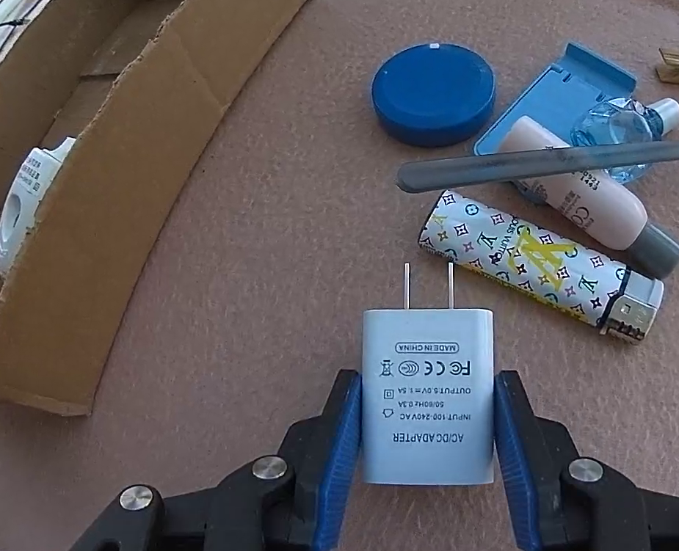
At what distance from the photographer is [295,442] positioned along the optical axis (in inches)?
3.59

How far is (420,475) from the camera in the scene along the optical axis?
10.4 centimetres

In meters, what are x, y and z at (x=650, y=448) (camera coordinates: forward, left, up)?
(0.108, -0.093, -0.055)

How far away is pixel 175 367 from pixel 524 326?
0.13 meters

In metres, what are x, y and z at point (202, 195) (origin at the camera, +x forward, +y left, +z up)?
(0.190, 0.060, 0.034)

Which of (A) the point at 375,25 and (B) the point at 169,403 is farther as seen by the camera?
(A) the point at 375,25

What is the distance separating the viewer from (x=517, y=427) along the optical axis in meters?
0.09

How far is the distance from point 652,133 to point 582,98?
34mm

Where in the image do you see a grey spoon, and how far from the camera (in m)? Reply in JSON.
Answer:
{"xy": [571, 161], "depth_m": 0.122}

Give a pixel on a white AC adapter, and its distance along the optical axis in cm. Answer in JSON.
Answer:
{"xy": [428, 343], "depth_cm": 11.1}

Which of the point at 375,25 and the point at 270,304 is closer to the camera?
the point at 270,304

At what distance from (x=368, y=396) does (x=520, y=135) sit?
9.2 cm

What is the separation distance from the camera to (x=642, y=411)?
0.371 ft

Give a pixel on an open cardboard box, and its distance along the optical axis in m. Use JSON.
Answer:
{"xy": [130, 166], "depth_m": 0.157}

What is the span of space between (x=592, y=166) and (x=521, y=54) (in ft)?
0.27

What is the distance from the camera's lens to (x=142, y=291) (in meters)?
0.18

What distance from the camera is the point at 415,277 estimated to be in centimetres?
15.0

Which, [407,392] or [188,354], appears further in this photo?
[188,354]

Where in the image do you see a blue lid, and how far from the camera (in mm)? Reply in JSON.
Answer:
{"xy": [434, 93], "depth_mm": 161}

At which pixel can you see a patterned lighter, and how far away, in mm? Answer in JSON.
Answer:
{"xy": [535, 270], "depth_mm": 129}

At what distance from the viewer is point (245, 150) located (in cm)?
19.3

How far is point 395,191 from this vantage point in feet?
0.54
